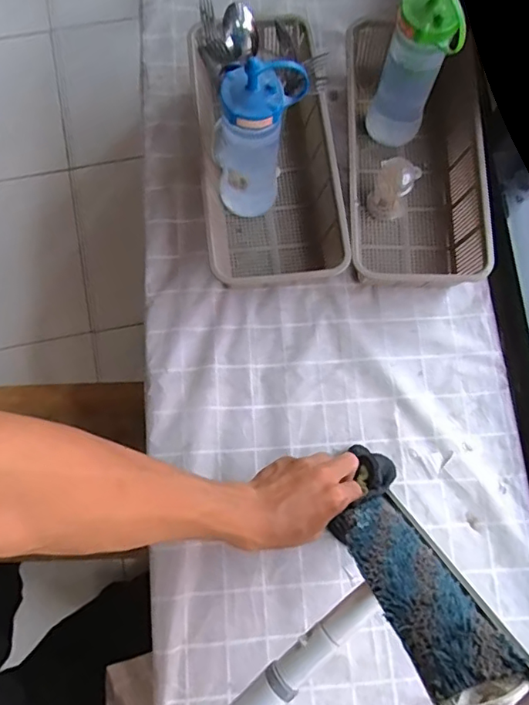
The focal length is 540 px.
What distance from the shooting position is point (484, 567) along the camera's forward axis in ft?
1.82

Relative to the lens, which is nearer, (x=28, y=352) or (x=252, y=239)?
(x=252, y=239)

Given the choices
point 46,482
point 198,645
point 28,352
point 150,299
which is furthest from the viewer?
point 28,352

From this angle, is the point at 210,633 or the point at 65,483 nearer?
the point at 65,483

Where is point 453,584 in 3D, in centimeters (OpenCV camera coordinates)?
(13.2, 16.1, 37.2)

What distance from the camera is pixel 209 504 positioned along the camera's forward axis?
0.41 metres

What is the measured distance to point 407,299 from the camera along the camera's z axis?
0.63 meters

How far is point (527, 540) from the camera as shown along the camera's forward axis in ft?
1.83

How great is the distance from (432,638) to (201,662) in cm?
28.8

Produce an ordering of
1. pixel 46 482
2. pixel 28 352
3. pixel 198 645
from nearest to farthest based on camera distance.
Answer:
pixel 46 482 < pixel 198 645 < pixel 28 352

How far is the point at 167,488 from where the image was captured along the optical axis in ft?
1.25

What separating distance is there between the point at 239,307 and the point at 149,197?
0.18 metres

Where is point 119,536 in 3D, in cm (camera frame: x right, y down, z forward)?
(-9.5, 12.1, 35.1)

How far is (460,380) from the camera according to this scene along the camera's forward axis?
60.6cm

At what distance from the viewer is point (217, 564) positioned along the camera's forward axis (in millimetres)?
544

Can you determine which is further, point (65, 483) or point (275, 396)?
point (275, 396)

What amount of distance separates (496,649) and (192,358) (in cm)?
40.2

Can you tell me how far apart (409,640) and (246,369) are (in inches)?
13.30

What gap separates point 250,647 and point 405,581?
0.22 metres

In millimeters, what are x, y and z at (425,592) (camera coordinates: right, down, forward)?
(110, 165, 368)

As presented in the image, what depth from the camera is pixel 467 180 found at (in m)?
0.63

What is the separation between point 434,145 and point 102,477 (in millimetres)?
597

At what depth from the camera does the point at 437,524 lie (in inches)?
22.30
